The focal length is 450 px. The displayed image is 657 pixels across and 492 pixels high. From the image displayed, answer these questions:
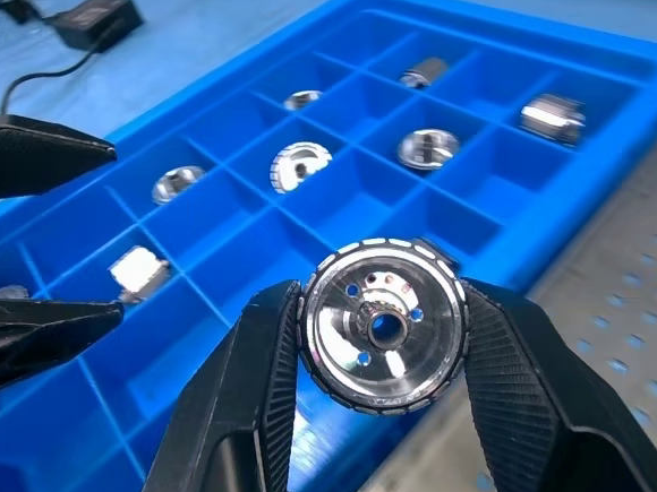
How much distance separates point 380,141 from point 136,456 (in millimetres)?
197

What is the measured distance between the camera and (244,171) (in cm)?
26.4

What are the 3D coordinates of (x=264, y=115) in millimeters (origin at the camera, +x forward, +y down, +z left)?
(308, -90, 44)

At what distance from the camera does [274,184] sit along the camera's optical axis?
0.26 metres

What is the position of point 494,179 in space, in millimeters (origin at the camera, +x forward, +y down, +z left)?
(259, -39, -96)

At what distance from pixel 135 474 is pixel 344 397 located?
12.3 centimetres

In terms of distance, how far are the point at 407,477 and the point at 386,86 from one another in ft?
0.75

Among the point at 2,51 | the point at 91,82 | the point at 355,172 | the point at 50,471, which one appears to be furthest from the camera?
the point at 2,51

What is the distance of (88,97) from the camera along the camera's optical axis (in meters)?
0.44

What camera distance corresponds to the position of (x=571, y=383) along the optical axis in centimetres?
6.5

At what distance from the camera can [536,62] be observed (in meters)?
0.27

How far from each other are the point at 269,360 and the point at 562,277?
0.20 m

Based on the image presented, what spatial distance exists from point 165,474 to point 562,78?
0.29m

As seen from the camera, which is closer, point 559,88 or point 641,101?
point 641,101

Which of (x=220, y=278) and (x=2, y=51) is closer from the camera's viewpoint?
(x=220, y=278)

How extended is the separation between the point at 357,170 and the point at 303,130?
0.158 ft

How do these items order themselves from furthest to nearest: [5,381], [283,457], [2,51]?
[2,51]
[5,381]
[283,457]

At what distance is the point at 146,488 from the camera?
0.187 feet

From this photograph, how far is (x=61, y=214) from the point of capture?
0.25m

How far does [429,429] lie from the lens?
0.18 m

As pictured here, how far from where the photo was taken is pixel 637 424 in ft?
0.20

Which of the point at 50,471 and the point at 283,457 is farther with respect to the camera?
the point at 50,471

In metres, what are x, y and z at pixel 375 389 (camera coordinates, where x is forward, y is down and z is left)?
(0.095, 0.030, -0.010)
